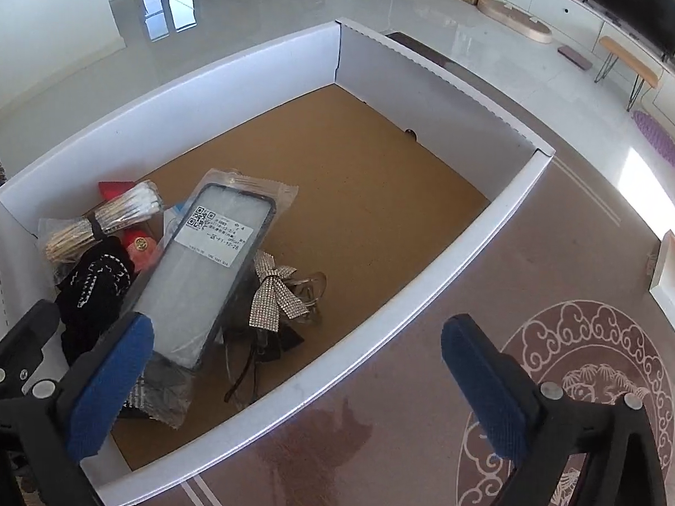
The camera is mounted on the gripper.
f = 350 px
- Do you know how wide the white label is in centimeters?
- 3.7 cm
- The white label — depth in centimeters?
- 27.8 cm
